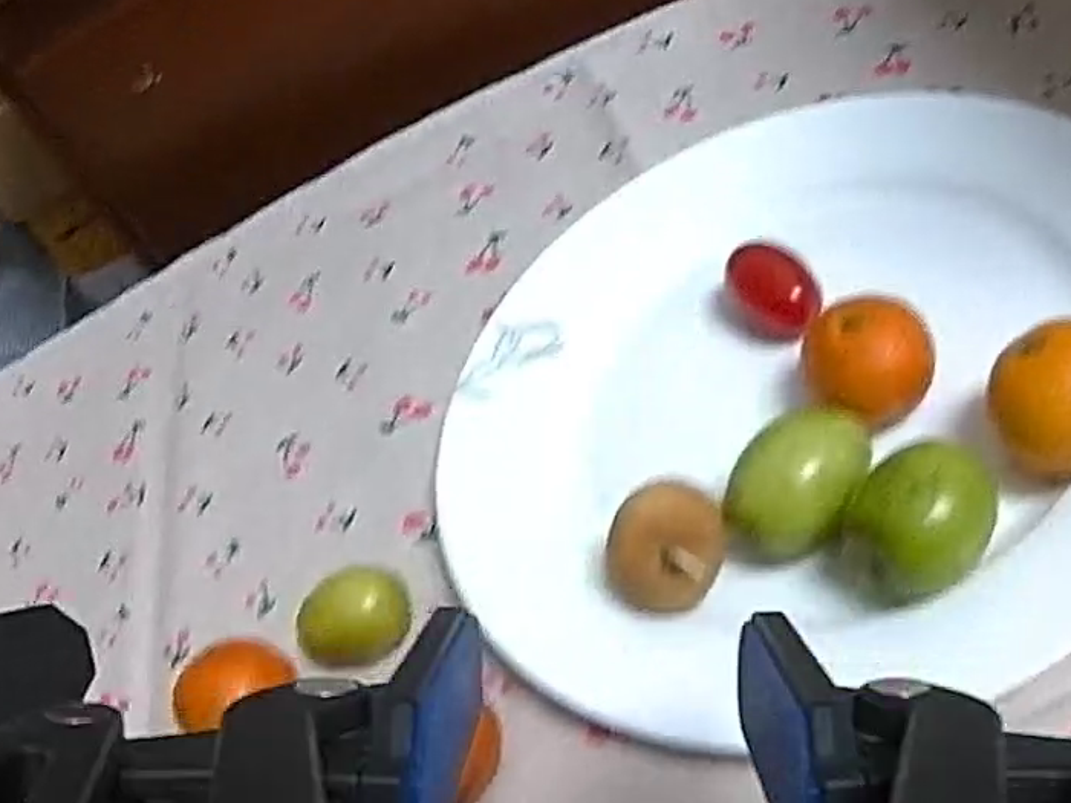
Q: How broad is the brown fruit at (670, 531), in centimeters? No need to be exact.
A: 3 centimeters
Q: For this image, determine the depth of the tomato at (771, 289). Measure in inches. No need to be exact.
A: 12 inches
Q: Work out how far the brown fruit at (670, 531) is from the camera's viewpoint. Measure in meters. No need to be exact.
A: 0.24 meters
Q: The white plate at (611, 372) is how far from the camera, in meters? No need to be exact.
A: 0.32 meters
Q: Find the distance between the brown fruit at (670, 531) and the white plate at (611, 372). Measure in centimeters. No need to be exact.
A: 8 centimeters
